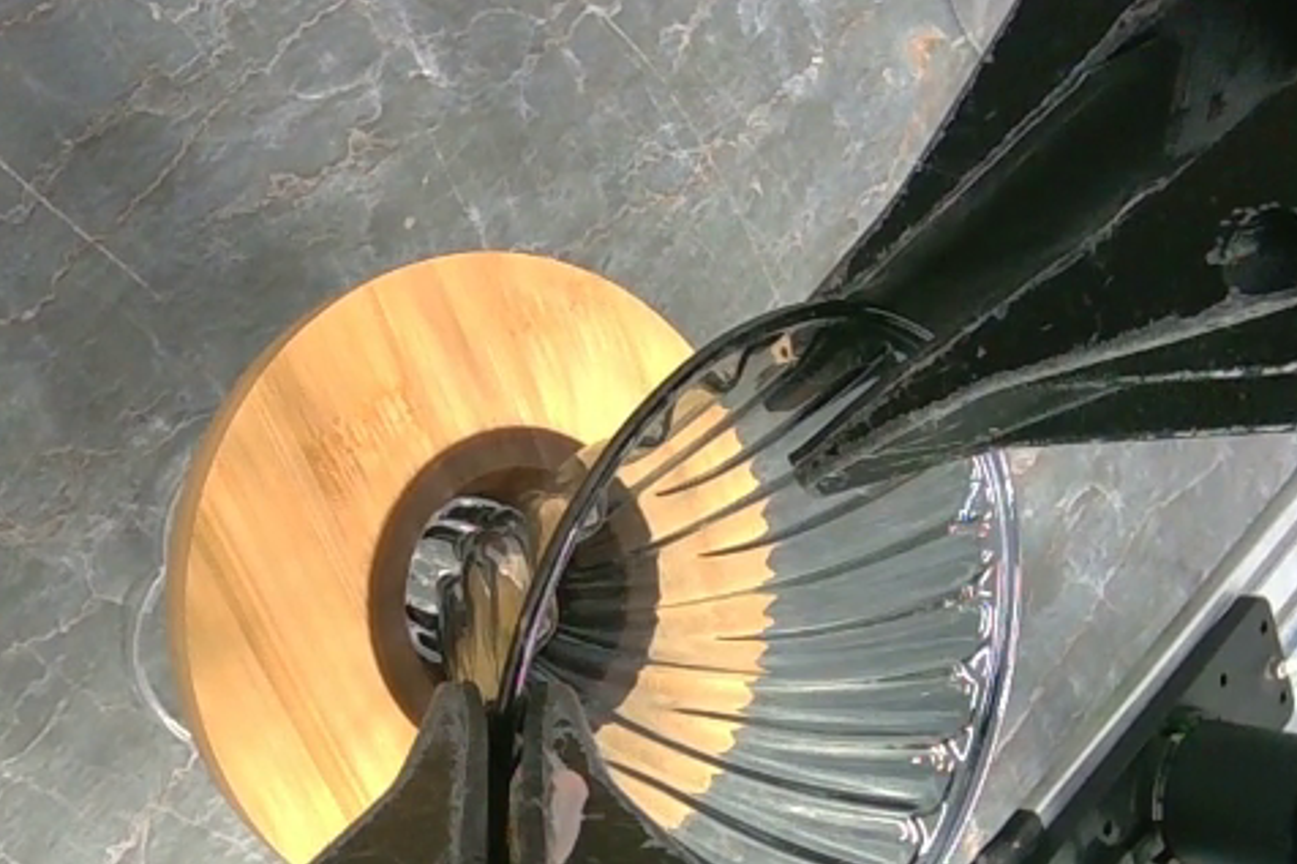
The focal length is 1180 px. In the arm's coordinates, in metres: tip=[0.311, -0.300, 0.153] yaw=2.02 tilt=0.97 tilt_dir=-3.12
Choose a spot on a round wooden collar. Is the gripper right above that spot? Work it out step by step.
Round wooden collar: pixel (483, 361)
Going straight down, the gripper lands at: (350, 668)
Gap right in the image ≈ 0.024 m
Gap up in the image ≈ 0.050 m
Image right, in the arm's axes = (cos(yaw), sin(yaw)) = (cos(2.02), sin(2.02)) = (-0.434, 0.901)
Image up, in the arm's axes = (-sin(yaw), cos(yaw)) = (-0.901, -0.434)
Move = gap right · image right + gap up · image up = 0.024 · (-0.434, 0.901) + 0.050 · (-0.901, -0.434) = (-0.055, 0.000) m
Target = tip + move = (0.311, -0.300) + (-0.055, 0.000) = (0.256, -0.300) m
Distance to move = √((-0.055)² + 0.000²) = 0.055 m
Lined up (within 0.02 m)? 0.055 ≥ 0.02, so no
